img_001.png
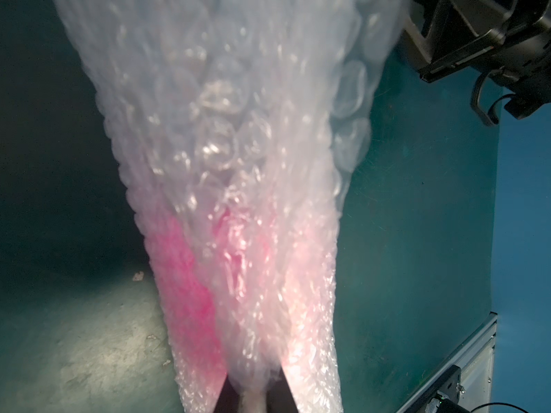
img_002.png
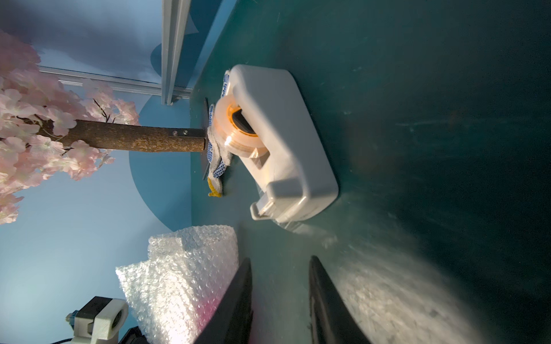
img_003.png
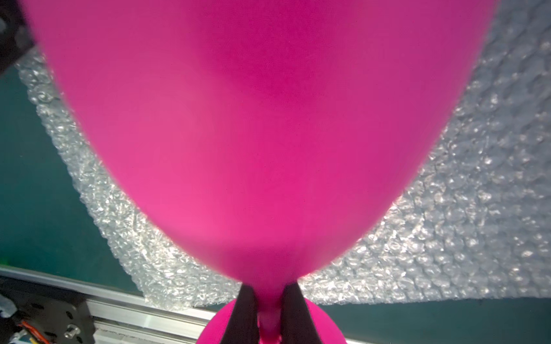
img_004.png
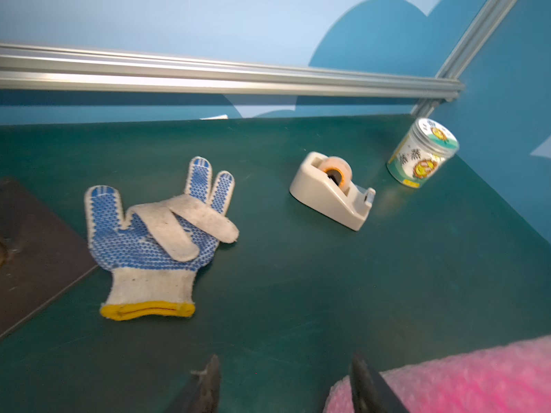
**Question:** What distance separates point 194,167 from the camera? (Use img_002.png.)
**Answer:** About 722 mm.

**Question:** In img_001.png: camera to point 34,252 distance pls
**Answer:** About 102 mm.

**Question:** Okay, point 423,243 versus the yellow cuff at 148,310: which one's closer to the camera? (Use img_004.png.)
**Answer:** The yellow cuff at 148,310.

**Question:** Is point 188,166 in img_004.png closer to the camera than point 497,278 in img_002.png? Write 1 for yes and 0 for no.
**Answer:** 0

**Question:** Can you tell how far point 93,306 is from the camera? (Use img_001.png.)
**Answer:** About 117 mm.

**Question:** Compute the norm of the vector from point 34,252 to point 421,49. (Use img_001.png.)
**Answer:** About 323 mm.

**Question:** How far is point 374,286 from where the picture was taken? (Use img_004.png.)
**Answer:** About 273 mm.

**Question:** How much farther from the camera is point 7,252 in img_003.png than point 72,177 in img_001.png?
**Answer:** 80 mm.

